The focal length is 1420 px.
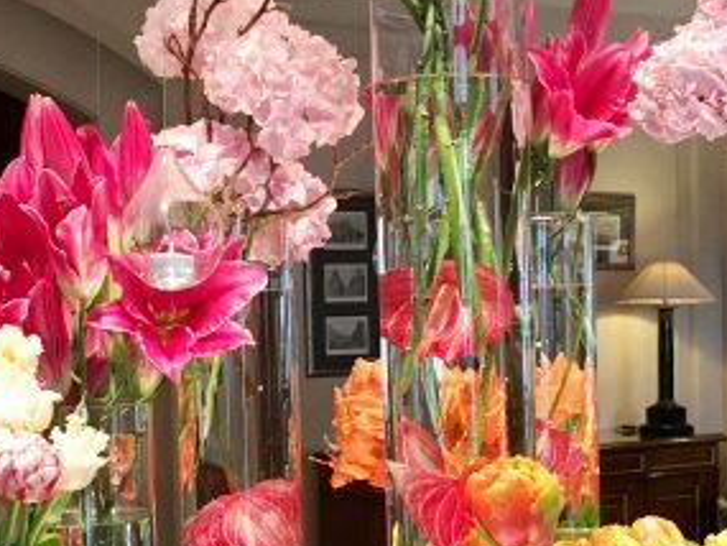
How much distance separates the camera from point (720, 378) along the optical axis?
713cm

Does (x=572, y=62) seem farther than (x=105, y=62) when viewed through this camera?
No

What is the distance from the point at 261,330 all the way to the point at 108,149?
0.25 meters

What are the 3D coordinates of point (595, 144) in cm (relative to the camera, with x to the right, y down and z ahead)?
(16, -9, 100)

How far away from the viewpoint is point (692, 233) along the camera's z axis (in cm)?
709

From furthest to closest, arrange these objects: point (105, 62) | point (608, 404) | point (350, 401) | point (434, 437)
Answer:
point (608, 404), point (105, 62), point (350, 401), point (434, 437)

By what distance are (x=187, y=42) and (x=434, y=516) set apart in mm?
546

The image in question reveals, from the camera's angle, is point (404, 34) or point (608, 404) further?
point (608, 404)

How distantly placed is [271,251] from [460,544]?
43 centimetres

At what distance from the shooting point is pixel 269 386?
1180mm

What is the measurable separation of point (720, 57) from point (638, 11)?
6035mm

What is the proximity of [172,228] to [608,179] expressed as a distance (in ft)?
19.3

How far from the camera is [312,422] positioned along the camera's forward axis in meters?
5.84

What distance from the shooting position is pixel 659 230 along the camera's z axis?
23.1ft

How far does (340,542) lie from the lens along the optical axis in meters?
5.58

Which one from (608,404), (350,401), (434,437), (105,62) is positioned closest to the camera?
(434,437)

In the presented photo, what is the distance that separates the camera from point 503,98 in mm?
956

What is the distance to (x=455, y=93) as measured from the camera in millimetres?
944

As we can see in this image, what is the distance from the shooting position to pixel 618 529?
85 cm

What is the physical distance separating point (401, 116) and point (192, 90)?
377 mm

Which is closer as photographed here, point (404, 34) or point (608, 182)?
point (404, 34)

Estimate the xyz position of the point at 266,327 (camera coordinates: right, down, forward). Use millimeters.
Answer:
(-81, 46, 1181)

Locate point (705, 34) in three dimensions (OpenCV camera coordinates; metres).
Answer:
(0.23, -0.16, 0.94)
